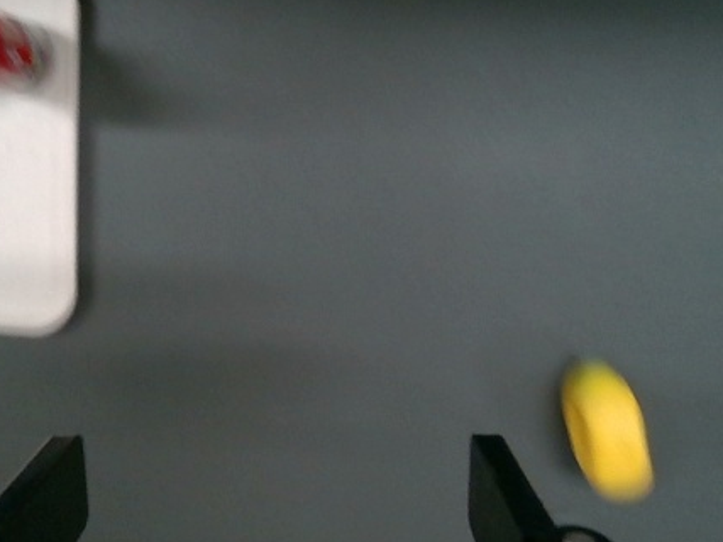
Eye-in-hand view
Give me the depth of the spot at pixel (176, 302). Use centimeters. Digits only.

47.0

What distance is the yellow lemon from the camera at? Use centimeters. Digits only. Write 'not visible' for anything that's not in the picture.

42.2

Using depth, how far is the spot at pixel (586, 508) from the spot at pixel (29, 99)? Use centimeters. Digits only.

50.4

